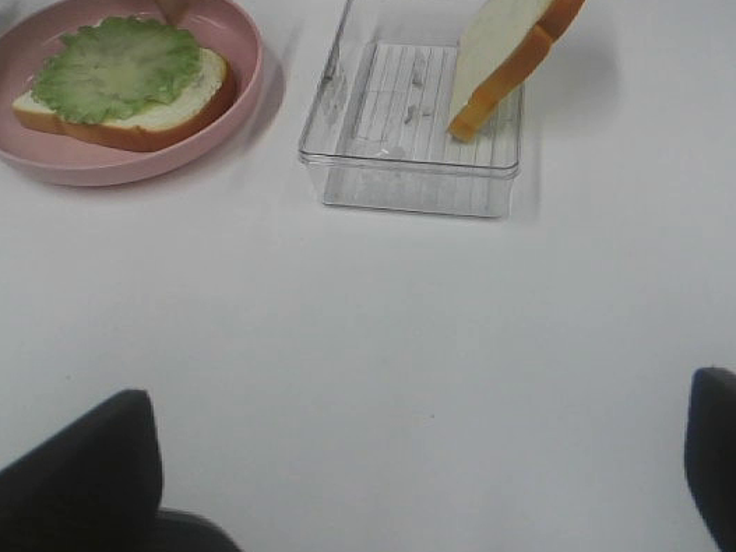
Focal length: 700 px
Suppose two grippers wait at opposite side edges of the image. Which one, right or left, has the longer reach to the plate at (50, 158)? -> Right.
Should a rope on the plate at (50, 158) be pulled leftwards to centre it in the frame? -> No.
